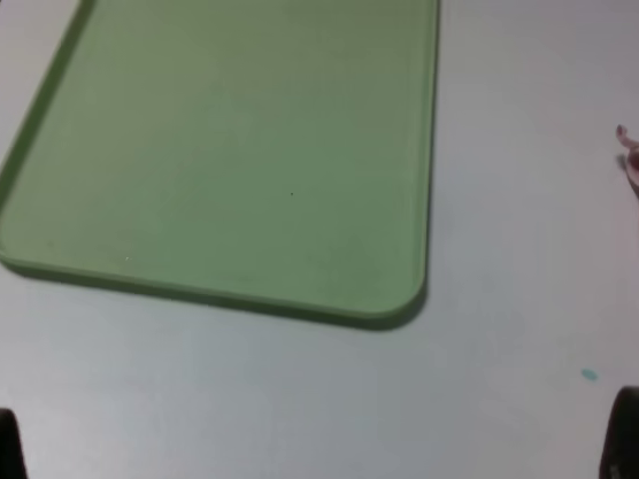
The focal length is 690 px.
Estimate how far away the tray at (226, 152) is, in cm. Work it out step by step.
Physical size ≈ 25.8 cm
Edges: (15, 141), (429, 161)
Apparent size = √((429 - 15)² + (161 - 141)²) = 414 px
Distance from the camera = focal length × physical size / apparent size = 690 × 25.8 / 414 = 43.0 cm
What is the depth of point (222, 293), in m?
0.385
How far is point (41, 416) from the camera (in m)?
0.348
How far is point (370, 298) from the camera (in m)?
0.393
